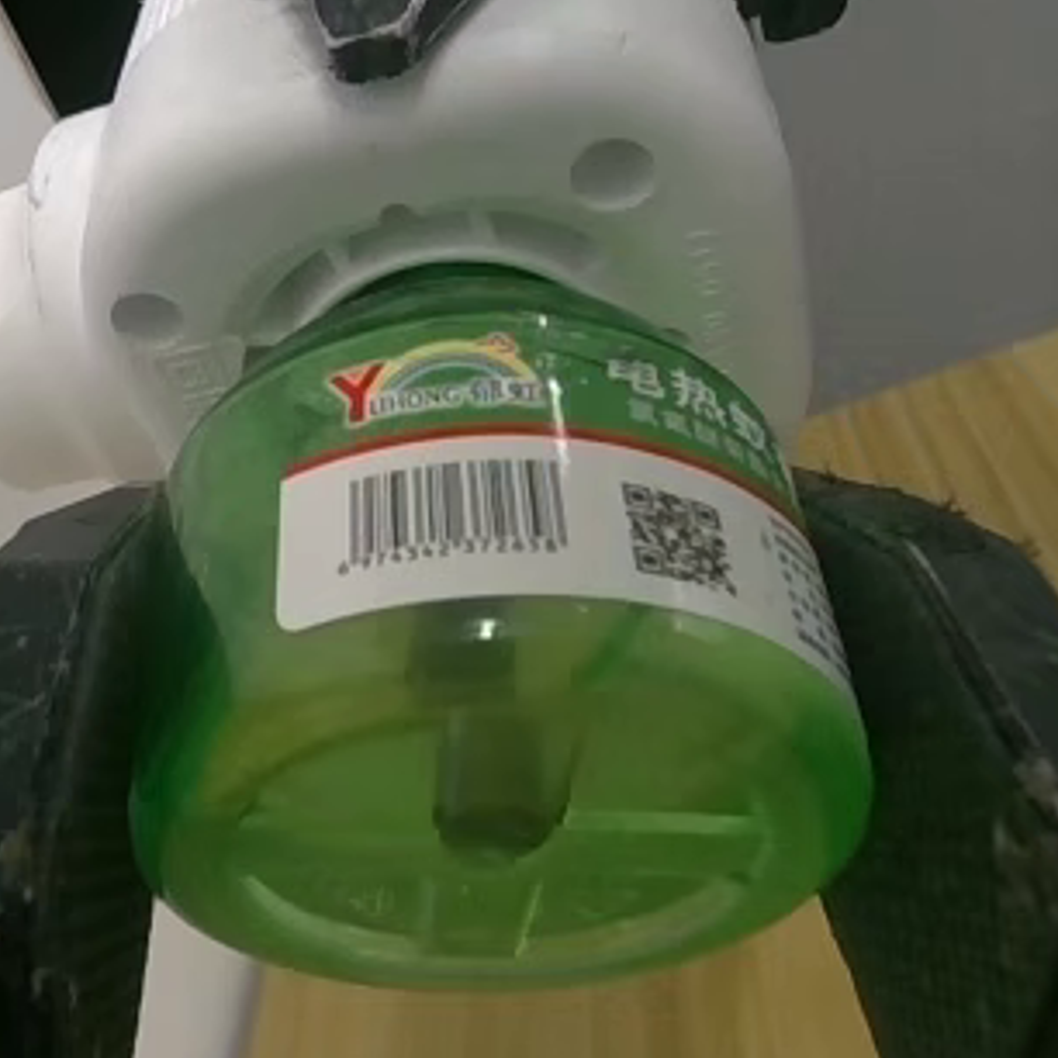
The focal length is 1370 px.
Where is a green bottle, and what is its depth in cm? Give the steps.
Location: (506, 724)
Edge pixels: (181, 627), (831, 627)
Size in pixels = 831 − 181 = 650 px
Physical size ≈ 3.5 cm
Depth = focal length × physical size ÷ size in pixels = 1370 × 3.5 ÷ 650 = 7.4 cm
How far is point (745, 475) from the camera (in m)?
0.078
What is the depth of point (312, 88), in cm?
9.1
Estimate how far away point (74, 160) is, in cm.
11.2
